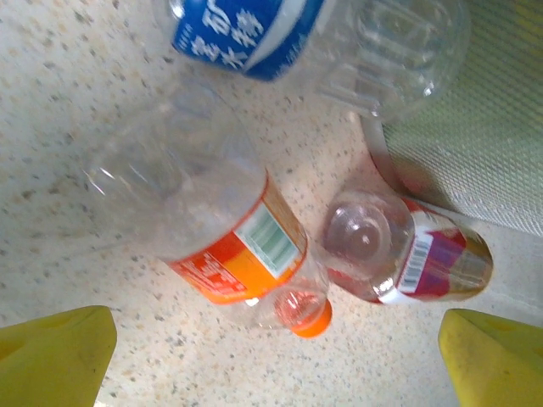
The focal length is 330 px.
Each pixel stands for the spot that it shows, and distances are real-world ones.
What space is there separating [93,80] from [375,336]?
292mm

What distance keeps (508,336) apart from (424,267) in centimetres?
12.6

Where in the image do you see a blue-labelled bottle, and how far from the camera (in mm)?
[249,25], 114 mm

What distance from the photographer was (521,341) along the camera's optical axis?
70 millimetres

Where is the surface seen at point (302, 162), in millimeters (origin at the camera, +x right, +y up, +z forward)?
(19, 25, 207)

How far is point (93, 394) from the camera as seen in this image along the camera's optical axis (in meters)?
0.09

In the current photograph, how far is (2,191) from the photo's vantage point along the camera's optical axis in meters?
0.12

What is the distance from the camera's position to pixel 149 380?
17.7 cm

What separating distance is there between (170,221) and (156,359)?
0.327 feet

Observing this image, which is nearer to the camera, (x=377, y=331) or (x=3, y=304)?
(x=3, y=304)

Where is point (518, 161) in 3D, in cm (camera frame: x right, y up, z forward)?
(11.9, 2.0, 15.8)

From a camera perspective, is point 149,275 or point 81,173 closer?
point 81,173

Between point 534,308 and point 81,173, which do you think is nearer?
point 81,173

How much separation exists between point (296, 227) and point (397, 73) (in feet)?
0.27

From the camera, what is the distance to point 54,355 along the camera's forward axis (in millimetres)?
70

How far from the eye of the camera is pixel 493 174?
6.85 inches

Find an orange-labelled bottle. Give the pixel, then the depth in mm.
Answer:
(228, 246), 123 mm

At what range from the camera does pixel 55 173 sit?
0.437 ft

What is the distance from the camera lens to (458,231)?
8.85 inches
